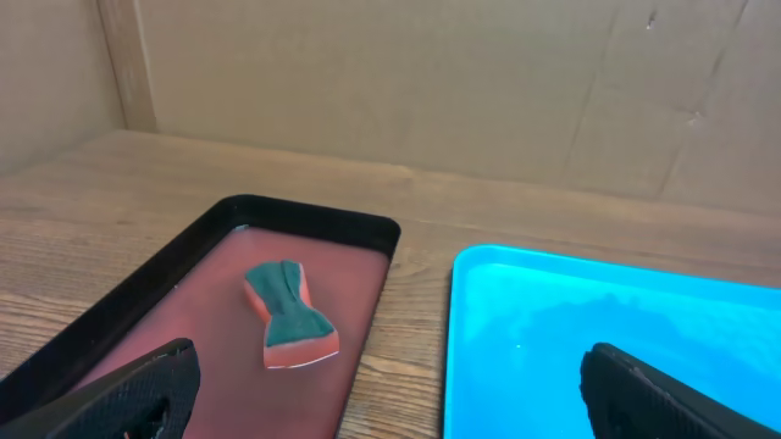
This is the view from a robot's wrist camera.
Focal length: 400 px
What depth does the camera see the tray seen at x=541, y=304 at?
36.1cm

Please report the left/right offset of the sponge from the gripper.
Left by 6.2cm

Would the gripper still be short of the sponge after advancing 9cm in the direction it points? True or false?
True

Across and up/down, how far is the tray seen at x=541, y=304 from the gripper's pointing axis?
Right by 13.6cm / down by 15.6cm

